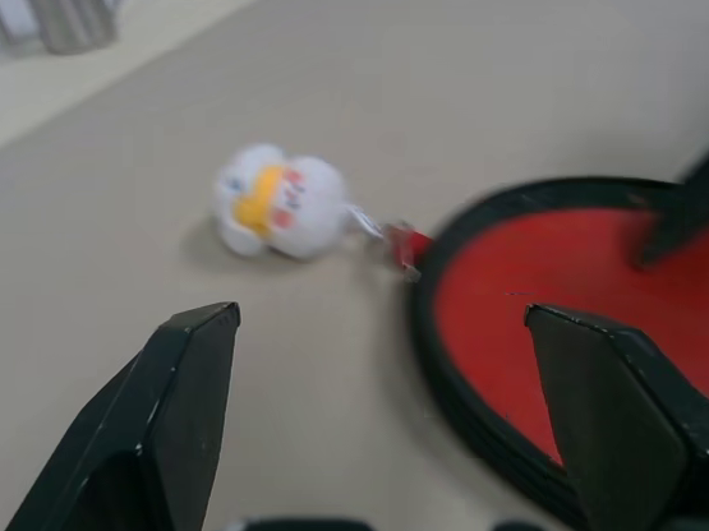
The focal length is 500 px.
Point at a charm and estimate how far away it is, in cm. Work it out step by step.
Location: (276, 201)
Endpoints: (315, 256), (329, 165)
Apparent size = √((329 − 315)² + (256 − 165)²) = 92 px
Real size ≈ 4.5 cm
Distance = focal length × real size ÷ apparent size = 500 × 4.5 ÷ 92 = 24.5 cm
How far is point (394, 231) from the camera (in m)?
0.242
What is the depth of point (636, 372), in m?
0.069
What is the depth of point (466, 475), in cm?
17.2
